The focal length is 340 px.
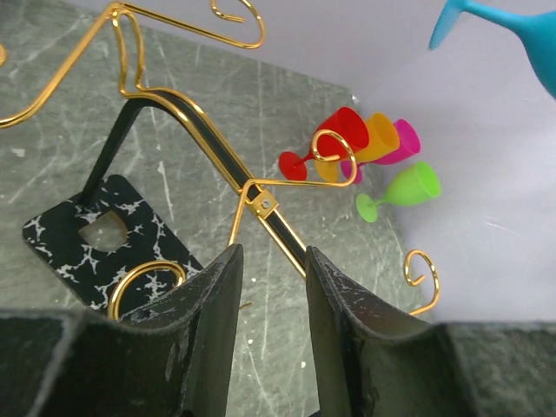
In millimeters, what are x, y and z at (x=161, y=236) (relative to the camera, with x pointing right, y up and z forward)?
(-159, -36, 465)

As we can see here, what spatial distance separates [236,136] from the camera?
0.644m

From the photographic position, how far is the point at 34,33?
1.572 feet

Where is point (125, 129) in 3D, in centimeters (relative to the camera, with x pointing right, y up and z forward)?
(-12.9, 6.9, 28.8)

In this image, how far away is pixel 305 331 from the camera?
0.576 metres

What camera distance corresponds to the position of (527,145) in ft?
2.280

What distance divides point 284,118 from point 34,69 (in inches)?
17.91

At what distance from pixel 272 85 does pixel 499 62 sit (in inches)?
19.55

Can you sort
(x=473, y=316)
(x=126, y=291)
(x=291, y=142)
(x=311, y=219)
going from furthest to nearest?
1. (x=473, y=316)
2. (x=291, y=142)
3. (x=311, y=219)
4. (x=126, y=291)

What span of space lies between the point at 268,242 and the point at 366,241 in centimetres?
27.8

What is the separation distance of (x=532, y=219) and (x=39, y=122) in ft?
2.908

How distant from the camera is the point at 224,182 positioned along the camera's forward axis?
0.588m

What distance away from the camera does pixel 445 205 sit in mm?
831

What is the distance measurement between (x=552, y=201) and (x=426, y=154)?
11.29 inches

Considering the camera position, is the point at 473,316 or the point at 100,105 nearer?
the point at 100,105

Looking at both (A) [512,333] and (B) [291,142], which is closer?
(A) [512,333]

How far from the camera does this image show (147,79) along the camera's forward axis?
0.567 m

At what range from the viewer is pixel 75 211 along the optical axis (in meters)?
0.410

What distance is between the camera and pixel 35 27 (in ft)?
1.585

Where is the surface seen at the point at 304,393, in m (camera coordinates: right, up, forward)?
(0.043, -0.289, 0.532)

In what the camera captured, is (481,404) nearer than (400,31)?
Yes

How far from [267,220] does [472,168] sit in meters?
0.711

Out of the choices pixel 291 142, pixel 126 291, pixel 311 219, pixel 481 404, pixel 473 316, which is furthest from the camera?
pixel 473 316
